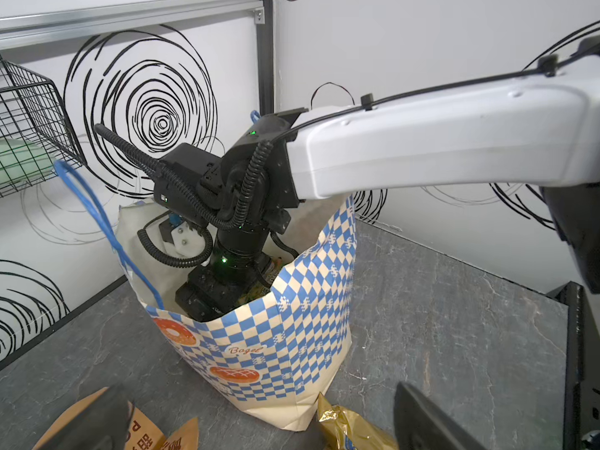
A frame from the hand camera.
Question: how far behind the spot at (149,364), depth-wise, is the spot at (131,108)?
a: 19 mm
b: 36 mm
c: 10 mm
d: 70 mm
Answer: d

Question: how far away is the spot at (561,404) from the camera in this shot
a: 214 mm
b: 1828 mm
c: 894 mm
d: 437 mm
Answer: d

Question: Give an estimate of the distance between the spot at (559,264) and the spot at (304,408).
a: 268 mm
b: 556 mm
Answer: b

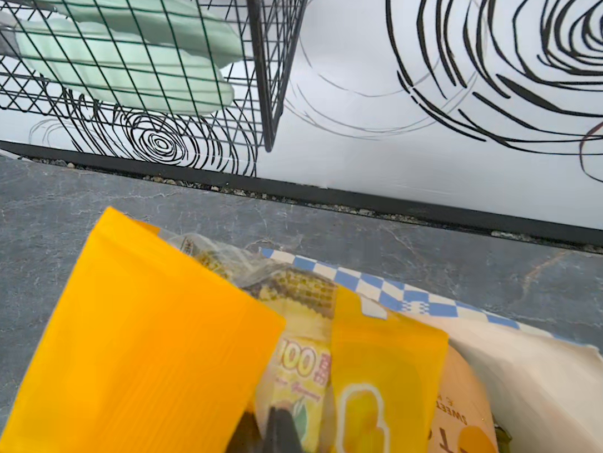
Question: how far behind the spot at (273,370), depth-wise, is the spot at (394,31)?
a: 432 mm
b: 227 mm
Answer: b

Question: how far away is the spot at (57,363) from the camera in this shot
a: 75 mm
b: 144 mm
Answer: a

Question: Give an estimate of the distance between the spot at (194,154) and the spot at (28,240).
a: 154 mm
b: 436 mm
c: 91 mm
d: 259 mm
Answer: d

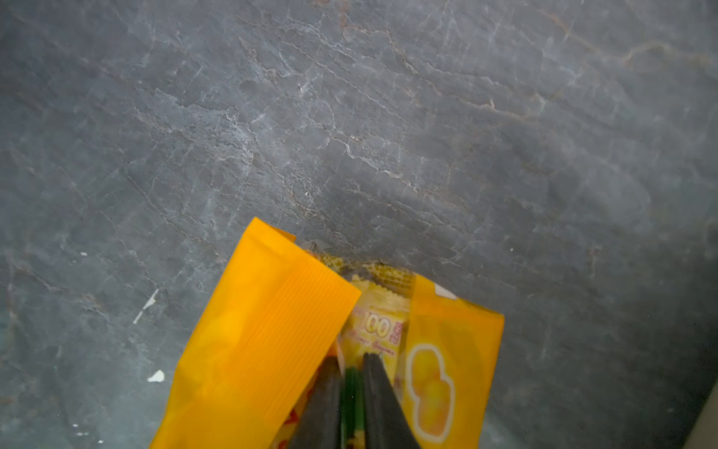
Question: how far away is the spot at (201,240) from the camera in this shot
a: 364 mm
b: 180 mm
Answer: b

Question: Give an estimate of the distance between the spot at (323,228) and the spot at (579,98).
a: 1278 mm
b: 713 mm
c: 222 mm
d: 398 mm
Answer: c

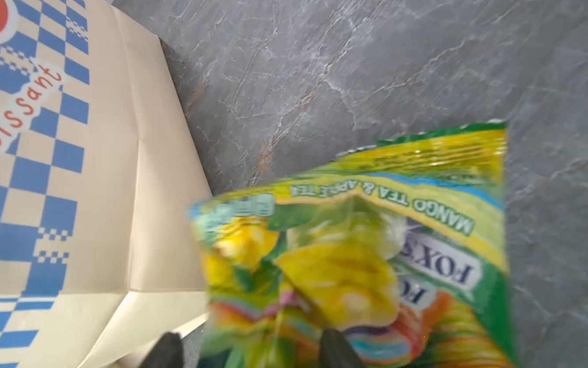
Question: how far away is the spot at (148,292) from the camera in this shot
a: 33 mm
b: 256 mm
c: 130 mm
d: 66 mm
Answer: c

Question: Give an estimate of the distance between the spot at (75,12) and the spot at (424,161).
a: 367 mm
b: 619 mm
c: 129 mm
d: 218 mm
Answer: d

